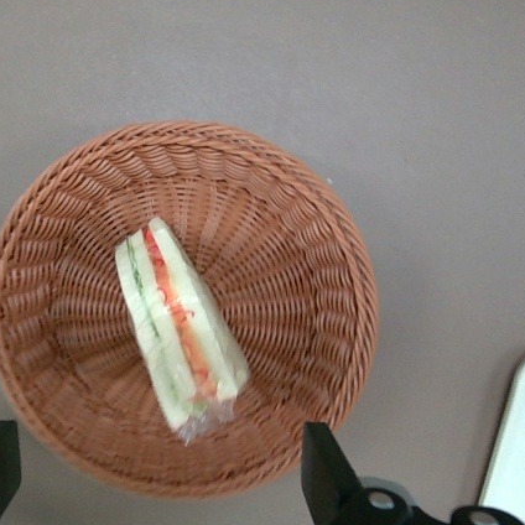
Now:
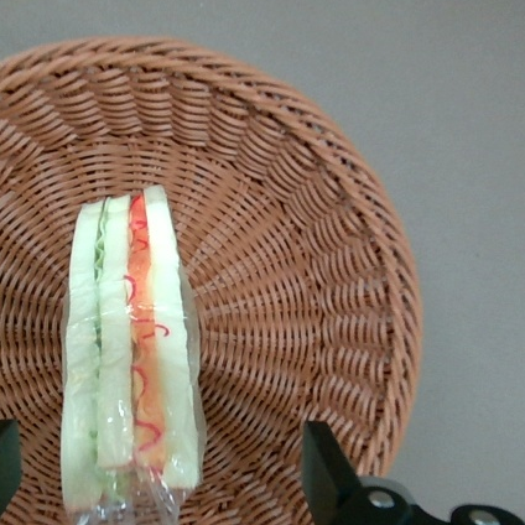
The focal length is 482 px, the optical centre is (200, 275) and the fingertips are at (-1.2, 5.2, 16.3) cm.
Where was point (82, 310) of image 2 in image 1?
[140, 318]
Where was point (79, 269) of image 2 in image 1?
[129, 293]
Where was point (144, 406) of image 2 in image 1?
[194, 362]
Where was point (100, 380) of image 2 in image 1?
[165, 356]
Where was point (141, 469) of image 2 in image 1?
[203, 396]
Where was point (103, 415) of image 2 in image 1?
[173, 375]
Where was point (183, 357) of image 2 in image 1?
[207, 324]
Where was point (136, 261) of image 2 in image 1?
[160, 275]
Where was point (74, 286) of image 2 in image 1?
[131, 304]
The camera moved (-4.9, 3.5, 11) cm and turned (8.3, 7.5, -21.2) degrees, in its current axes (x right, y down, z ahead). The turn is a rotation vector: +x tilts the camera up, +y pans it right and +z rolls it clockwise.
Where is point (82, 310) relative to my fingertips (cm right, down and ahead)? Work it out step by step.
Match in image 1: (140, 318)
Lens distortion: small
Without the rotation = (140, 318) rotated by (-8.3, -7.5, 21.2) degrees = (49, 352)
Disparity in y = 352 - 310 = 42 px
Pixels from centre = 352 - 275 = 77 px
Depth = (focal length × move down - pixels from centre × move ahead) / disparity = (482 × 3.5 - 77 × 11) / 42 = (1687 - 847) / 42 = 840 / 42 = 20.0 cm
Right of the camera = (x - centre x) × depth / focal length = (82 - 200) × 20.0 / 482 = -4.9 cm
Down from the camera = (y - centre y) × depth / focal length = (310 - 275) × 20.0 / 482 = 1.5 cm
From the fingertips = (right, down, depth) - fingertips = (-4.9, 1.5, 20.0) - (-1.2, 5.2, 16.3) = (-3.7, -3.7, 3.7) cm
Is that point where the fingertips would close? no
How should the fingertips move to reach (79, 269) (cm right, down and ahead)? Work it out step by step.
Match in image 1: (129, 293)
Lens distortion: small
Without the rotation = (129, 293) rotated by (-8.3, -7.5, 21.2) degrees = (48, 324)
Disparity in y = 324 - 269 = 55 px
Pixels from centre = 324 - 275 = 49 px
Depth = (focal length × move down - pixels from centre × move ahead) / disparity = (482 × 3.5 - 49 × 11) / 55 = (1687 - 539) / 55 = 1148 / 55 = 20.9 cm
Right of the camera = (x - centre x) × depth / focal length = (79 - 200) × 20.9 / 482 = -5.2 cm
Down from the camera = (y - centre y) × depth / focal length = (269 - 275) × 20.9 / 482 = -0.3 cm
From the fingertips = (right, down, depth) - fingertips = (-5.2, -0.3, 20.9) - (-1.2, 5.2, 16.3) = (-4.0, -5.5, 4.6) cm
Is that point where the fingertips would close? no
